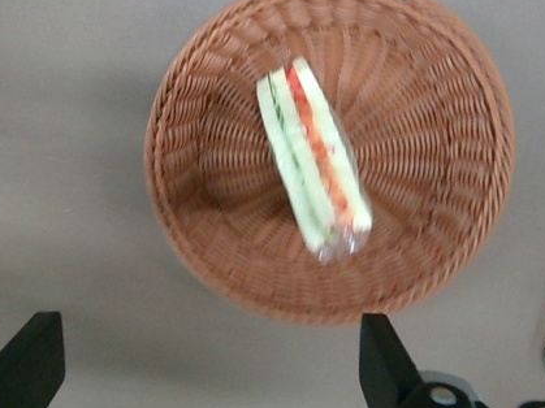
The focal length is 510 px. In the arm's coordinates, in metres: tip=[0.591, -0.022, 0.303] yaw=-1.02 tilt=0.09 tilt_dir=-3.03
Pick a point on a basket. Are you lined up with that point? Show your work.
Basket: at (445, 99)
Where the gripper would land: (249, 139)
Error right in the picture ≈ 0.166 m
Error up in the picture ≈ 0.035 m
Picture right, in the arm's axes = (cos(yaw), sin(yaw)) = (cos(-1.02), sin(-1.02)) = (0.523, -0.852)
Picture up, in the arm's axes = (-sin(yaw), cos(yaw)) = (0.852, 0.523)
Move = error right * picture right + error up * picture up = 0.166 * (0.523, -0.852) + 0.035 * (0.852, 0.523) = (0.117, -0.123) m
Goal = tip + move = (0.591, -0.022) + (0.117, -0.123) = (0.708, -0.145) m
Length of the move = sqrt(0.117^2 + (-0.123)^2) = 0.170 m
Lined up (within 0.02 m)? 0.170 >= 0.02, so no
